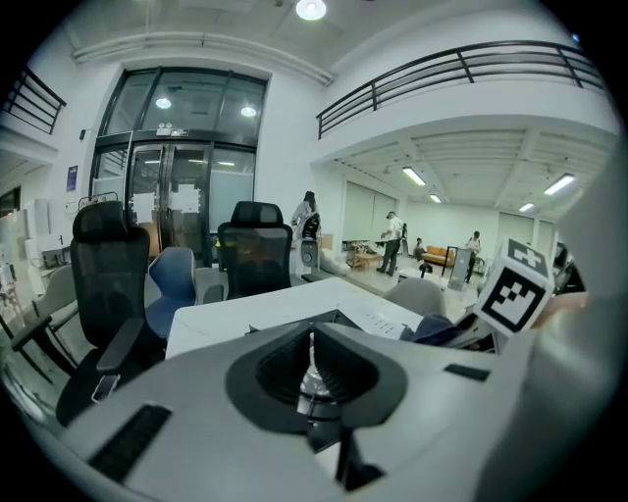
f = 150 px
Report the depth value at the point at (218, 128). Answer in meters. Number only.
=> 2.08
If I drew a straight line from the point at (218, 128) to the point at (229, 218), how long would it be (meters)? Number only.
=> 1.82
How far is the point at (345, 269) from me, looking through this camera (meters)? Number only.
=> 3.34
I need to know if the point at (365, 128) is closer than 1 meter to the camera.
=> no
